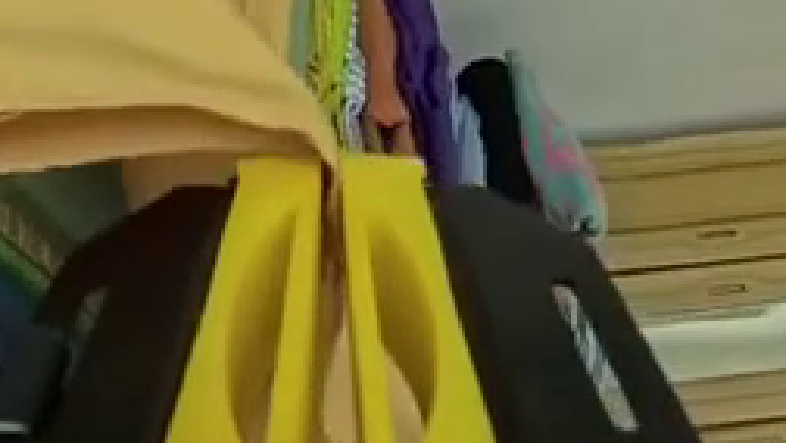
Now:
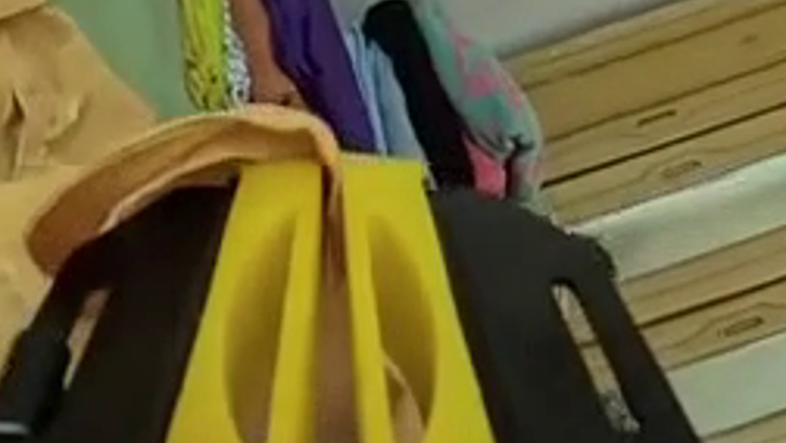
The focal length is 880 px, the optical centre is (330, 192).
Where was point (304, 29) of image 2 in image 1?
[428, 61]
